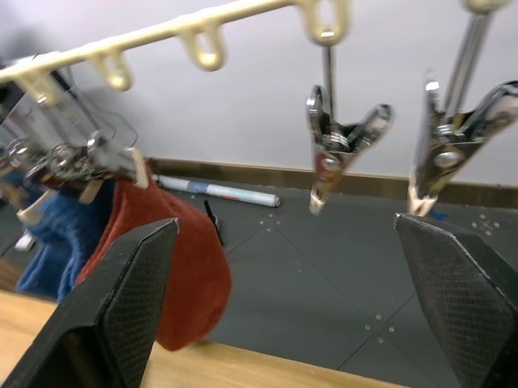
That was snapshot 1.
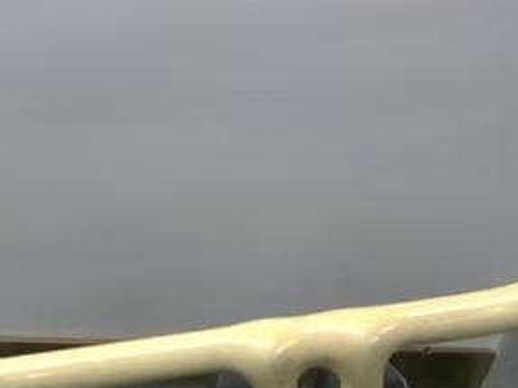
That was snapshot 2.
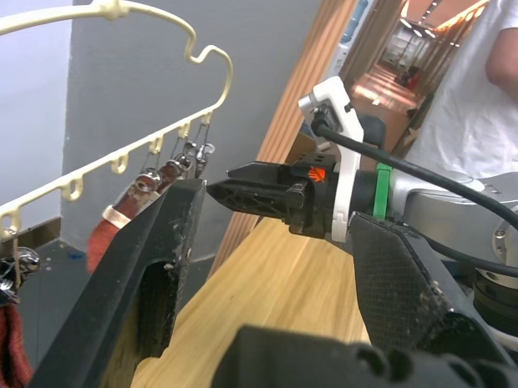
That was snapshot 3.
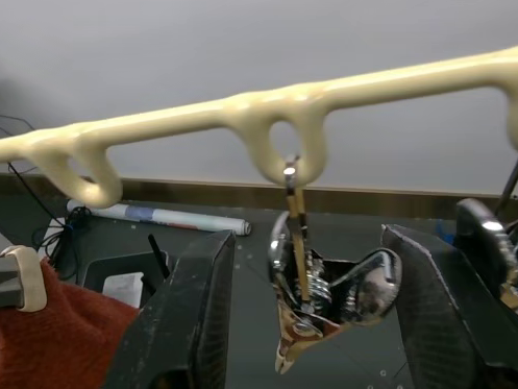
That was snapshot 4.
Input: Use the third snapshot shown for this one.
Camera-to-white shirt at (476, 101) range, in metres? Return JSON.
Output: {"answer_m": 0.831}
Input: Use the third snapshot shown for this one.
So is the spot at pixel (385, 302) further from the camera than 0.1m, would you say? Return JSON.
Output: {"answer": false}
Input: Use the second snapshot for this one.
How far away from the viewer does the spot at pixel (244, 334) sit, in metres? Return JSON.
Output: {"answer_m": 0.071}
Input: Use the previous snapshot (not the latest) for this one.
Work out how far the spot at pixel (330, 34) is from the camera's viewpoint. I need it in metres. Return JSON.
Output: {"answer_m": 0.479}
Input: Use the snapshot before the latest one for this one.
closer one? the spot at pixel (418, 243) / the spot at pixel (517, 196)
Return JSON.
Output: {"answer": "spot at pixel (418, 243)"}
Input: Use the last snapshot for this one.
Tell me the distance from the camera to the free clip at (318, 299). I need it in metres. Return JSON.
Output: {"answer_m": 0.091}
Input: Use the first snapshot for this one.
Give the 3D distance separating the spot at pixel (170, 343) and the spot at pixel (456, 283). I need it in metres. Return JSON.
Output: {"answer_m": 0.244}
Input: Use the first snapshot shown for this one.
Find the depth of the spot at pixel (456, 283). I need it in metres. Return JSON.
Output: {"answer_m": 0.074}
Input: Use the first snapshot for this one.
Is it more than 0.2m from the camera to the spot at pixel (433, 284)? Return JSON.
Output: {"answer": false}
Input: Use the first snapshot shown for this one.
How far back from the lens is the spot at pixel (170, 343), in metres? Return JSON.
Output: {"answer_m": 0.259}
